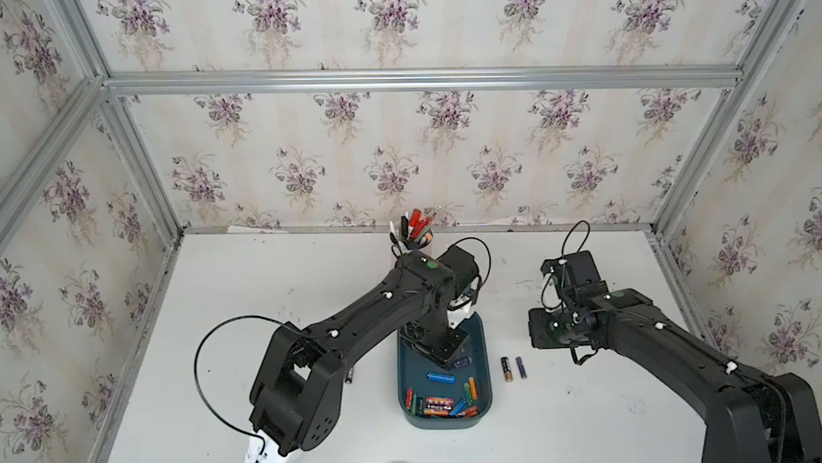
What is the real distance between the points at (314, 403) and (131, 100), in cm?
78.7
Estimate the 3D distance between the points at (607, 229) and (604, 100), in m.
0.350
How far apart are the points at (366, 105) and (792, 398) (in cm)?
84.6
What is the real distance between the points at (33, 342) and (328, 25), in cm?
72.0
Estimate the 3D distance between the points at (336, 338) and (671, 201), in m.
0.971
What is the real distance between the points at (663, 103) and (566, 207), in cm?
30.3
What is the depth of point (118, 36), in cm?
90.8
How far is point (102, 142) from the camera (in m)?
0.998
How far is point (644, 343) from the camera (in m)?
0.593
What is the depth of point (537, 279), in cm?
113.8
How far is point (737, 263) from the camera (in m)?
1.034
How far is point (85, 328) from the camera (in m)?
0.954
